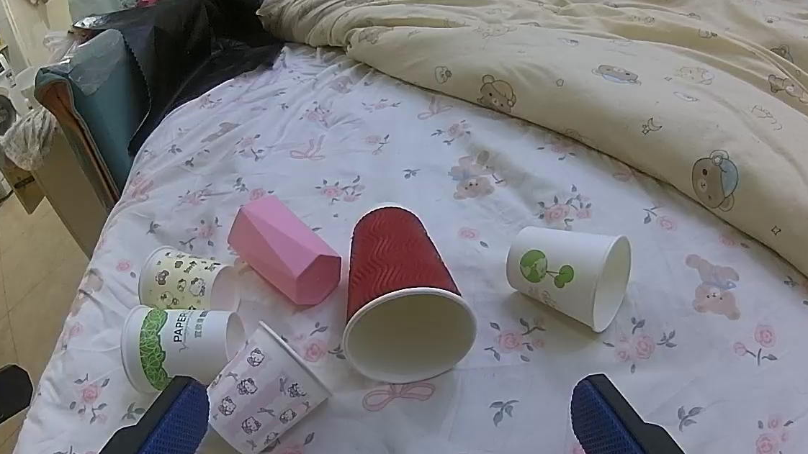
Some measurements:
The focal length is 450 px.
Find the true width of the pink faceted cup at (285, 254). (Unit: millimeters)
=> 59 millimeters wide.
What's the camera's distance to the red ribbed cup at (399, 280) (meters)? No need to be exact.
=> I'd say 0.27 meters.
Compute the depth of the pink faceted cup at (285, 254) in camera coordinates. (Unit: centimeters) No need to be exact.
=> About 35 centimeters from the camera.
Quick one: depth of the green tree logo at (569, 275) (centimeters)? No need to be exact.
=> That's 28 centimeters.
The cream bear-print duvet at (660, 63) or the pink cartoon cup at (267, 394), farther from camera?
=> It's the cream bear-print duvet.
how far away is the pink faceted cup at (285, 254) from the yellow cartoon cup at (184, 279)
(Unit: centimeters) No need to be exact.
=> roughly 9 centimeters
